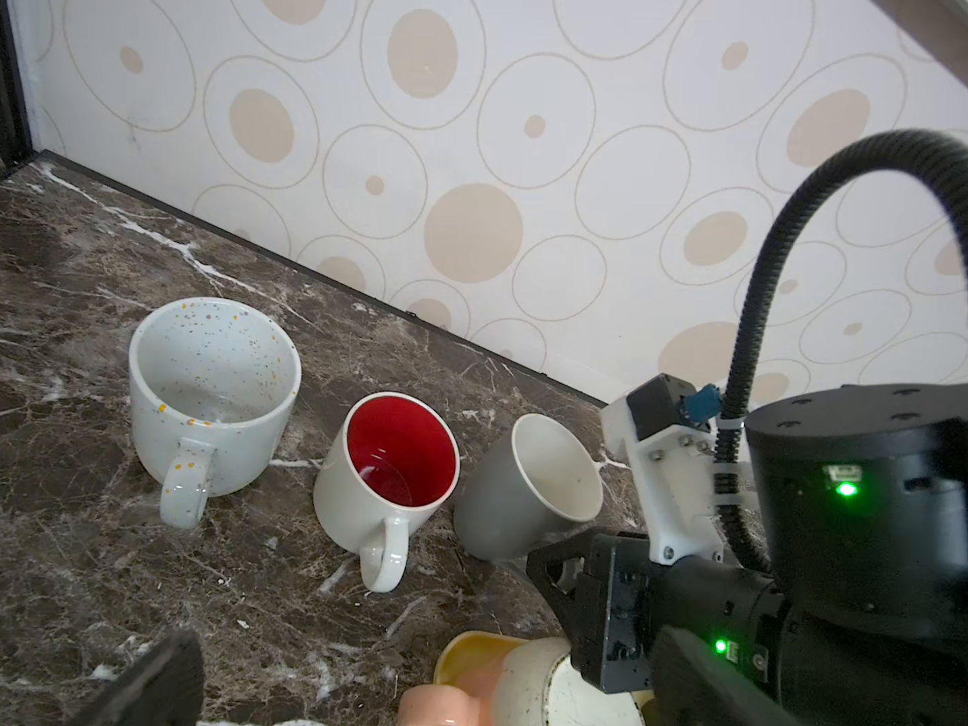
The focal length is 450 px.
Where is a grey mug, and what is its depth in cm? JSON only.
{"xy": [516, 502], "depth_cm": 31.1}
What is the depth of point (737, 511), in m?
0.214
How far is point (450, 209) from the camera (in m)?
0.467
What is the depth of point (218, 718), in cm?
24.5
